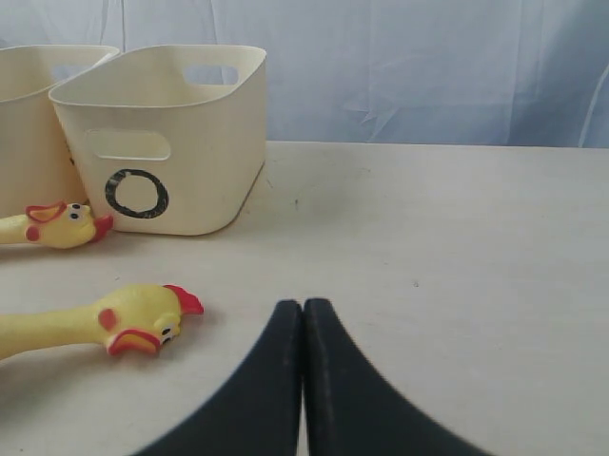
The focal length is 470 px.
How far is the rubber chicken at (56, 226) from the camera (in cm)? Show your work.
True size ≈ 4.4 cm
Opposite edges: (56, 203), (56, 247)
Size in pixels = 247 - 203 = 44 px
Distance = focal length * true size / size in pixels = 470 * 4.4 / 44 = 47.0 cm
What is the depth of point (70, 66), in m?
0.656
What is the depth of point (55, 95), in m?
0.446
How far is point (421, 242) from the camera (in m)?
0.471
